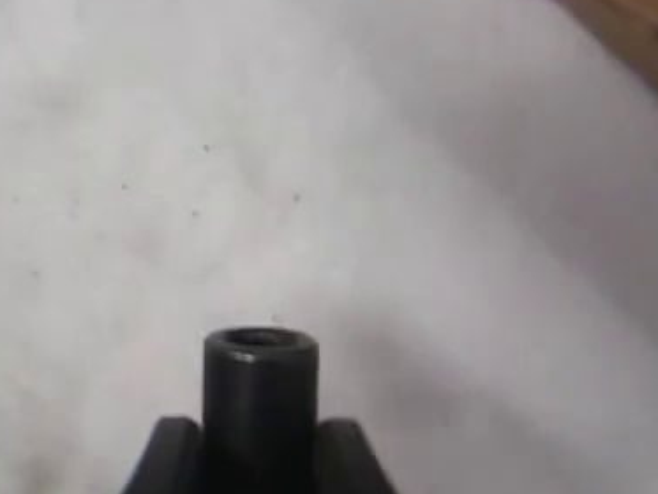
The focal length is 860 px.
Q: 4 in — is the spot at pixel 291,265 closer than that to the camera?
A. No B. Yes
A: A
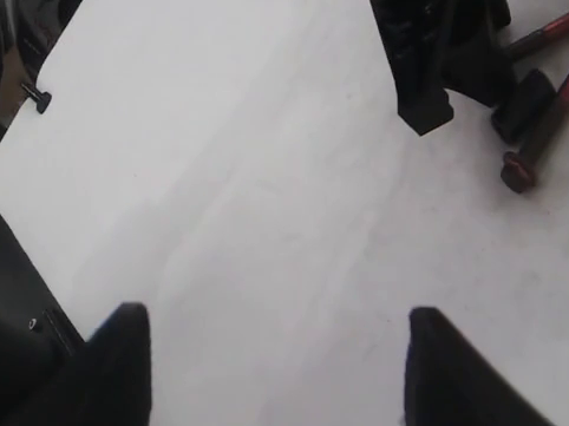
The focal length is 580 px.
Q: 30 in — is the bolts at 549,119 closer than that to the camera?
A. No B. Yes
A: B
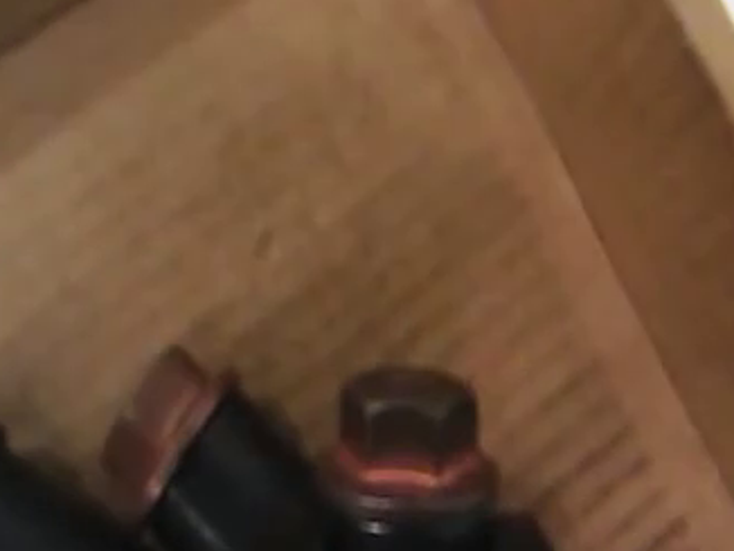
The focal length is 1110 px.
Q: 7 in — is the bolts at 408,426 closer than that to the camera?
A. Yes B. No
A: A
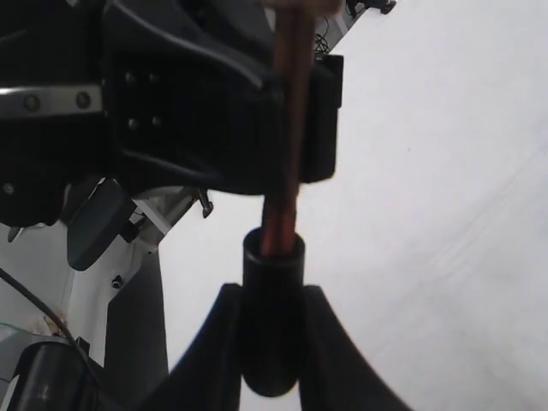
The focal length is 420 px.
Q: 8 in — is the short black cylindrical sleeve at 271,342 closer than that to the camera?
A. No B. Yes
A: B
